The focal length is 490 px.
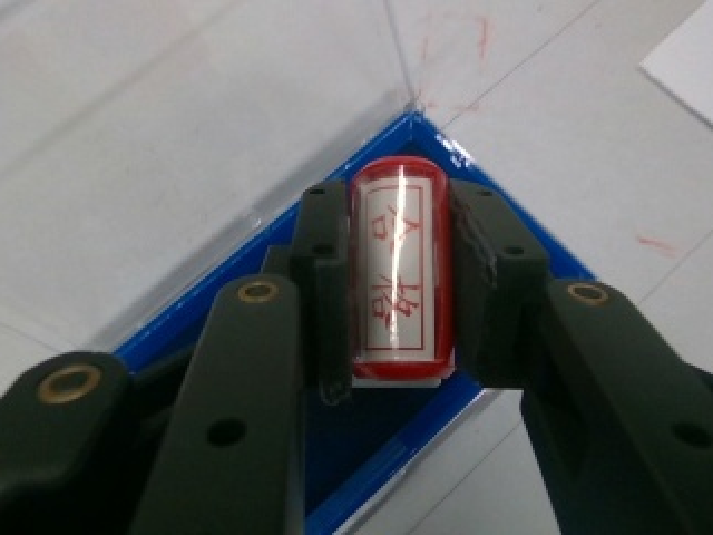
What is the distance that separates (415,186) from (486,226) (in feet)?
0.07

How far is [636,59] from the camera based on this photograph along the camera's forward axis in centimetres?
18.3

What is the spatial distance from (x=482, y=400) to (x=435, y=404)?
2.3 centimetres

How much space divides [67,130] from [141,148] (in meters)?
0.03

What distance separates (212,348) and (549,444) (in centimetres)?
5.4

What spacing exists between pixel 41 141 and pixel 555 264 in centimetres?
19.4

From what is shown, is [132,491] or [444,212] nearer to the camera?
[132,491]

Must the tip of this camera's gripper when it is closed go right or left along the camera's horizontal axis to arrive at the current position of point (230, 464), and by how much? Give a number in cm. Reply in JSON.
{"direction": "left", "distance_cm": 1.9}

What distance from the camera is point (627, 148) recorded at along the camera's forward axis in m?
0.17

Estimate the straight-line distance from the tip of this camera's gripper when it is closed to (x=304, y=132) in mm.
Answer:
92

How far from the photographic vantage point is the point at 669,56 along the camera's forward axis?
182mm

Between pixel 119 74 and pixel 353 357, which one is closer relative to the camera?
pixel 353 357

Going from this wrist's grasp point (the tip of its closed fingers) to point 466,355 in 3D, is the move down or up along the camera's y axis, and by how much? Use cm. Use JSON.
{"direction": "down", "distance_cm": 2.2}

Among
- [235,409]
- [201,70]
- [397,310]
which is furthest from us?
[201,70]

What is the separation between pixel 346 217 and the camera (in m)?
0.10

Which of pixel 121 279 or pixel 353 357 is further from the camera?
pixel 121 279

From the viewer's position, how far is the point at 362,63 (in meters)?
0.19

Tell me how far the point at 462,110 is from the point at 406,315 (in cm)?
11.2

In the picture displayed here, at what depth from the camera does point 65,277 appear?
17.3 centimetres

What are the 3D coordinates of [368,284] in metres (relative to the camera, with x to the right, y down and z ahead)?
(0.003, 0.004, 0.102)

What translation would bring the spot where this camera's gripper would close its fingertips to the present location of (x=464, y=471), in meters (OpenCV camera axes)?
(0.027, 0.068, 0.042)

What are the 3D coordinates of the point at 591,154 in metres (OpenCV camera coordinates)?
(0.086, -0.041, 0.174)

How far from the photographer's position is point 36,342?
167mm

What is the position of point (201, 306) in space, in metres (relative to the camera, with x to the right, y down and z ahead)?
(-0.048, 0.012, 0.151)

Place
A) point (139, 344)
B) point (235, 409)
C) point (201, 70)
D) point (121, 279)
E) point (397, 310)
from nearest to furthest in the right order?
1. point (235, 409)
2. point (397, 310)
3. point (139, 344)
4. point (121, 279)
5. point (201, 70)

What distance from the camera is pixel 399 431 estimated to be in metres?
0.14

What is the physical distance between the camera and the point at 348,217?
0.11 m
